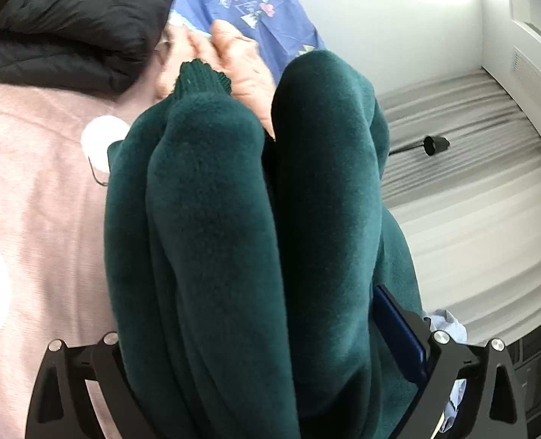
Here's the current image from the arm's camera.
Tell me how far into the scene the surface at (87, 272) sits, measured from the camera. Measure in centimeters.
13.0 cm.

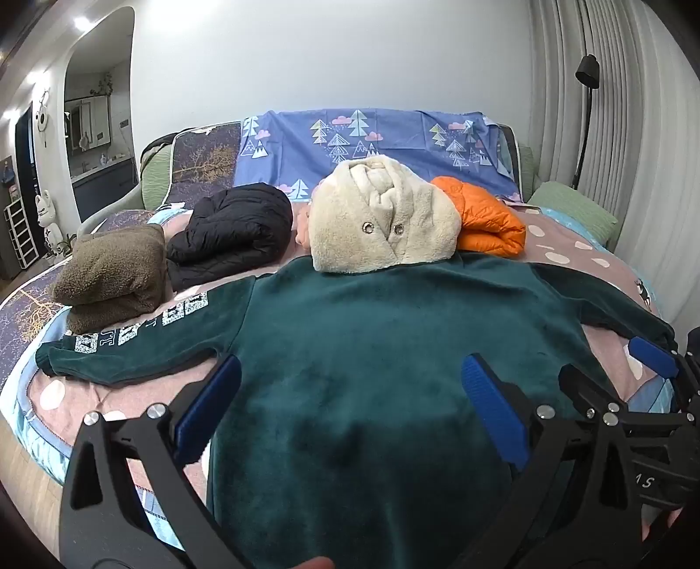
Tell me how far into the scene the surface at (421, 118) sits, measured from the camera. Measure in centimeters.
119.3 cm.

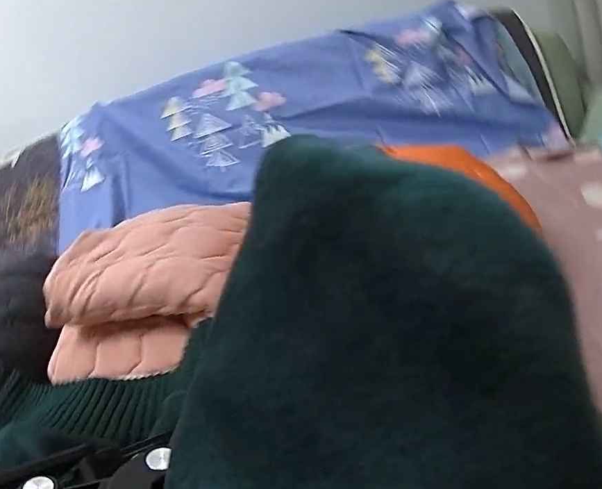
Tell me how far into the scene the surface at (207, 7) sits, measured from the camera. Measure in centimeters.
122.0 cm.

